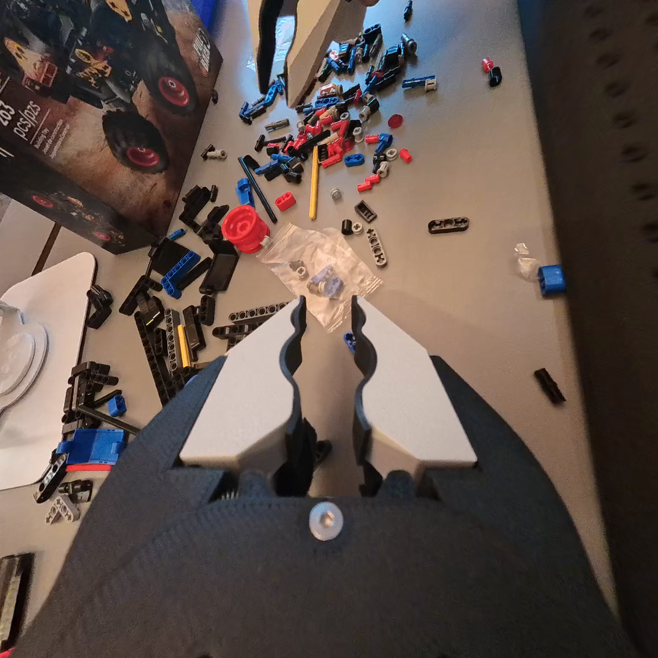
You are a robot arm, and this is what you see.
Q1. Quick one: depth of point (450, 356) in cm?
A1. 14.8

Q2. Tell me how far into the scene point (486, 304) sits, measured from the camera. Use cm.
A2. 15.0

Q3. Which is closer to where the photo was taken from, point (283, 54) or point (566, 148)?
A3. point (566, 148)

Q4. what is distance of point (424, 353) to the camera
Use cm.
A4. 9.4

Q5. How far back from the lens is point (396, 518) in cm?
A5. 4.9

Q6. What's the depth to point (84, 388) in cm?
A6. 22.6

